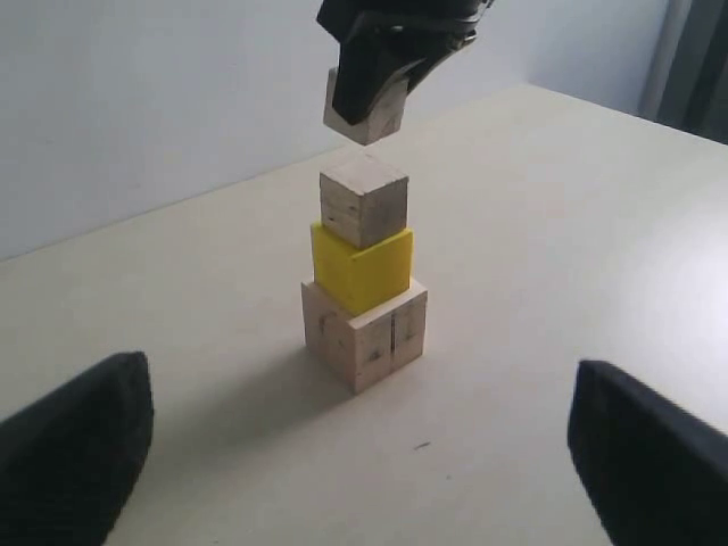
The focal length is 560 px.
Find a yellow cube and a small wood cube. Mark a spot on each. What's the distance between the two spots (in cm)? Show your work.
Yellow cube: at (365, 278), depth ≈ 43.6 cm
Small wood cube: at (365, 347), depth ≈ 46.0 cm
Difference in the image plane ≈ 5.8 cm
Depth difference = 46.0 − 43.6 = 2.4 cm
Distance = √(difference in the image plane² + depth difference²) = √(5.8² + 2.4²) = 6.3 cm
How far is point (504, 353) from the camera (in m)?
0.52
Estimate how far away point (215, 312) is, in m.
0.57
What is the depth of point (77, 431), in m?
0.09
